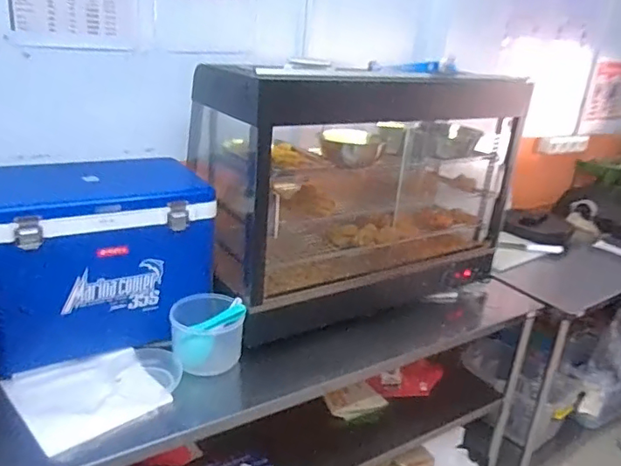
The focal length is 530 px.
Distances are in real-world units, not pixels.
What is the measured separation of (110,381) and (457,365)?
4.441 ft

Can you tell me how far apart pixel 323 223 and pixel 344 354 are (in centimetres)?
42.2

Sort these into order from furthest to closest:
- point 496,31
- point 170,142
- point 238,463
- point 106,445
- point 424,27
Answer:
1. point 496,31
2. point 424,27
3. point 170,142
4. point 238,463
5. point 106,445

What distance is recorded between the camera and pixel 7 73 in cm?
162.5

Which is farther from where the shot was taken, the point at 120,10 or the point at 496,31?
the point at 496,31

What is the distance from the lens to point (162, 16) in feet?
5.522

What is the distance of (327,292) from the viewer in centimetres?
155.4

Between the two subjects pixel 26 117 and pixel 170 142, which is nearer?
pixel 26 117

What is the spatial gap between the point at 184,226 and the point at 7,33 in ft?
2.648

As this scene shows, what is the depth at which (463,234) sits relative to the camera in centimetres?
192.0

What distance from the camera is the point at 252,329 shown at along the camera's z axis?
4.615 ft

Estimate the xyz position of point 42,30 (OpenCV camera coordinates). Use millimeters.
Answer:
(-786, -594, 1552)

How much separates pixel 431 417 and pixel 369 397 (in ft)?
1.034

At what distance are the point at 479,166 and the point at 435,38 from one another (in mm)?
666

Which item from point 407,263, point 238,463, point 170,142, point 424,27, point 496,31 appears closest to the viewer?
point 238,463

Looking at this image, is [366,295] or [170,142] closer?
[366,295]

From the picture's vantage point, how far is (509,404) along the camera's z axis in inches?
82.92

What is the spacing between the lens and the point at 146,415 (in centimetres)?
119.4

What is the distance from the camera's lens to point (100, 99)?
180.1cm

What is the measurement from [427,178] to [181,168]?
1.105 metres

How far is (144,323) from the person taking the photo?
1.389 m

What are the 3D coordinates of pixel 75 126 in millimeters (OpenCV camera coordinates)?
(-807, -366, 1821)

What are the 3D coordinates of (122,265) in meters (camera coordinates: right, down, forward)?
(-0.463, 0.080, 1.310)
